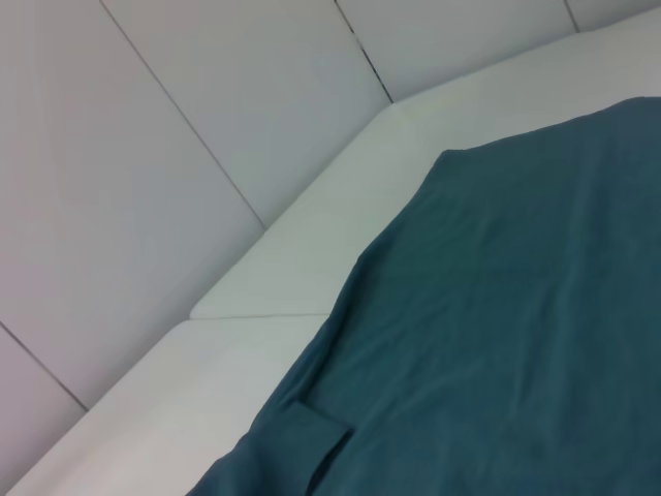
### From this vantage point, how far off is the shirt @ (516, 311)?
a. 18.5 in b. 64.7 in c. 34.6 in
a.

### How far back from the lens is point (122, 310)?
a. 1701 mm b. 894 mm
b.

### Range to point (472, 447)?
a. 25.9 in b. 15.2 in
b.

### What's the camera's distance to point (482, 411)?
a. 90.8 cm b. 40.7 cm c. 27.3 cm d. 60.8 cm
b.

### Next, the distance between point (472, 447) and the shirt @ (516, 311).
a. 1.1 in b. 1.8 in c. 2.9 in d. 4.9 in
d.

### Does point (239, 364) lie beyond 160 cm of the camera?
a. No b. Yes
a.

